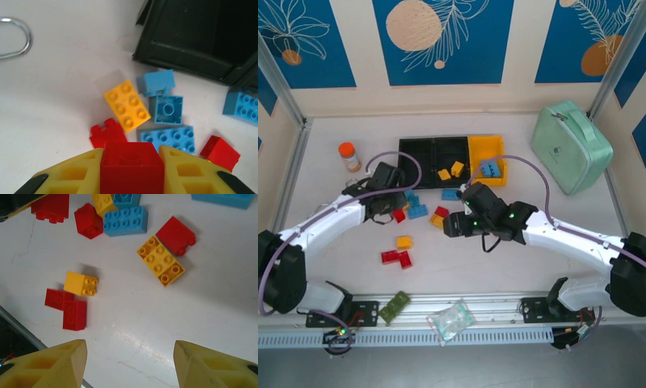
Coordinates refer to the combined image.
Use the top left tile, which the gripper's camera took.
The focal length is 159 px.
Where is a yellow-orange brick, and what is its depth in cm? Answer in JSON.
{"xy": [126, 106], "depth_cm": 16.5}
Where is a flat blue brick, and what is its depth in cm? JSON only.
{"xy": [169, 138], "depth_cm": 17.4}
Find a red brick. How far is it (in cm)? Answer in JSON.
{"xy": [131, 169], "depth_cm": 6.6}
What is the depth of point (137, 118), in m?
0.167
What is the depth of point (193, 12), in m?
0.210
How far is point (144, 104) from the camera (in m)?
0.188
